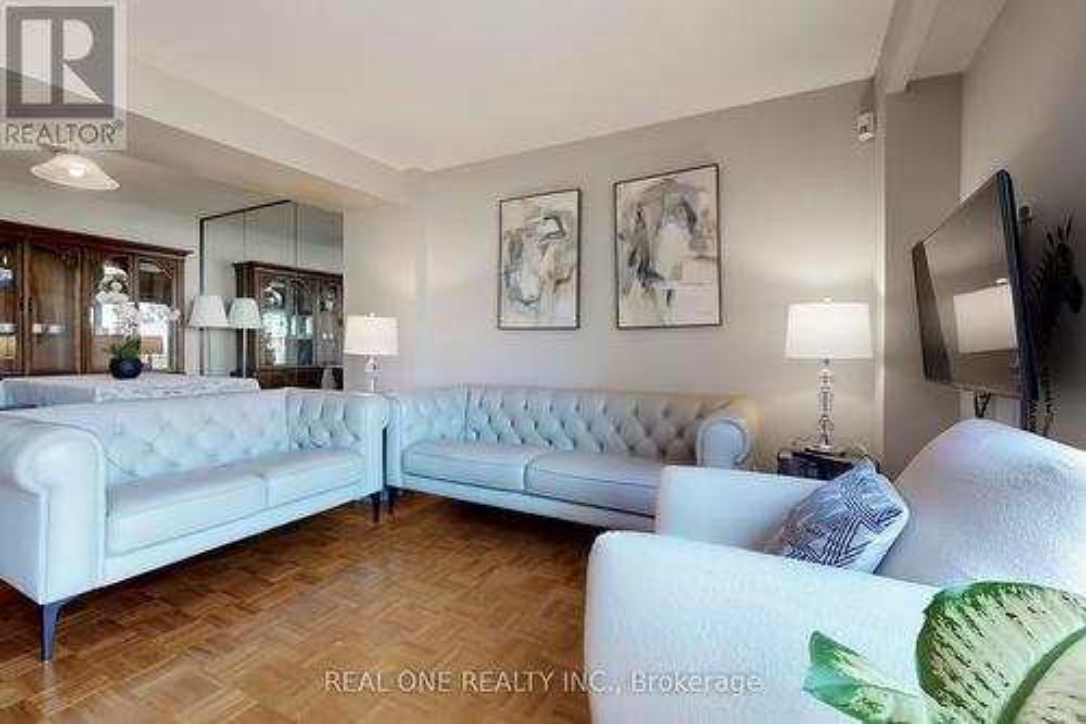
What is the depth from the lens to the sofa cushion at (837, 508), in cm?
98.1
